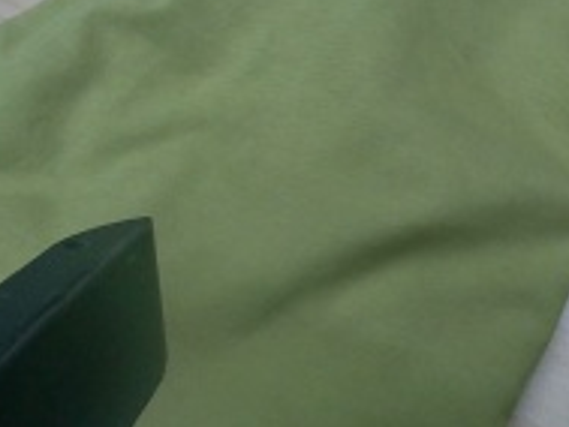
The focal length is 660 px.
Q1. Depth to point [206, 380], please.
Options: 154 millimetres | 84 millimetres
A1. 154 millimetres

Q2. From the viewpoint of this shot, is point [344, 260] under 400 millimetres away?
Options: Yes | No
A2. Yes

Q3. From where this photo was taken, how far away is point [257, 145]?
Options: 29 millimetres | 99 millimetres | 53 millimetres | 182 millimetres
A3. 182 millimetres

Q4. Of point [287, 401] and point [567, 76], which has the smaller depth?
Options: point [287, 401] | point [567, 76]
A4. point [287, 401]

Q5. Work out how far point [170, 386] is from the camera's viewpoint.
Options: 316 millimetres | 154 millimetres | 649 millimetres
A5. 154 millimetres

